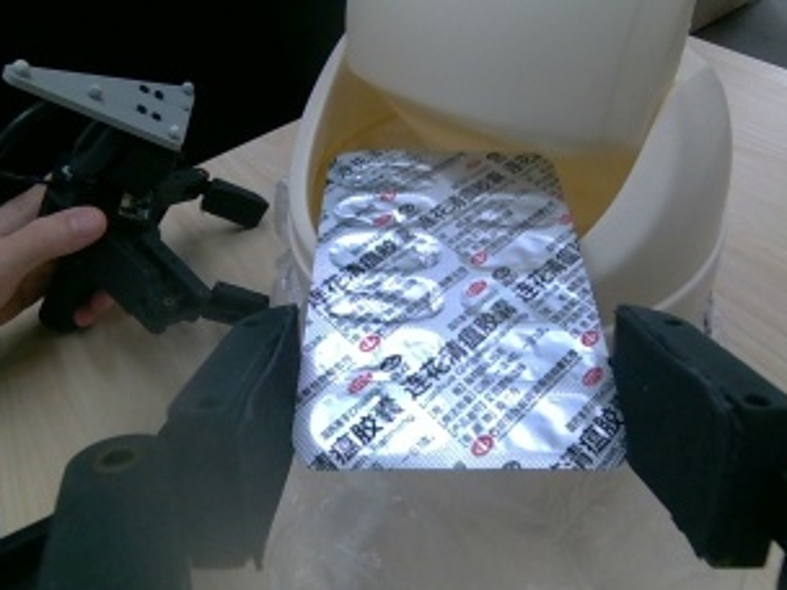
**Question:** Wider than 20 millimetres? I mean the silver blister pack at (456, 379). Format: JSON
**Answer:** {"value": true}

